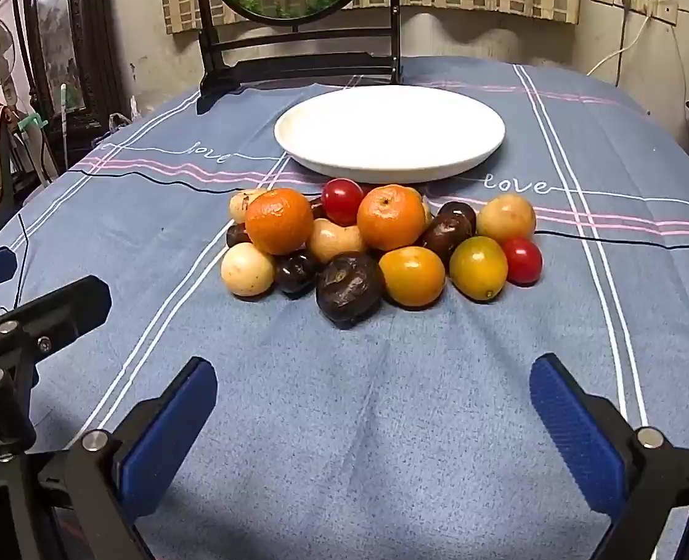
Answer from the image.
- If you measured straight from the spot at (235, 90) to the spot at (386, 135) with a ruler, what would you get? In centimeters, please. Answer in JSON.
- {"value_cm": 38.1}
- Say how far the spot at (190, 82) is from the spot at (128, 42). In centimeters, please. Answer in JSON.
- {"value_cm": 42.8}
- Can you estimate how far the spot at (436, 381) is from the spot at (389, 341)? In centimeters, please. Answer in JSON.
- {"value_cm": 3.9}
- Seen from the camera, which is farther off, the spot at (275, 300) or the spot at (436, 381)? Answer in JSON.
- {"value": "spot at (275, 300)"}
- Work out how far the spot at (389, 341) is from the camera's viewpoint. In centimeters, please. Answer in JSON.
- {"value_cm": 22.3}
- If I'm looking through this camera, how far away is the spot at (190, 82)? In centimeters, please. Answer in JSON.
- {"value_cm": 135.0}
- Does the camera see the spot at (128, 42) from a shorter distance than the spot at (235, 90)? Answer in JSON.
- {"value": false}
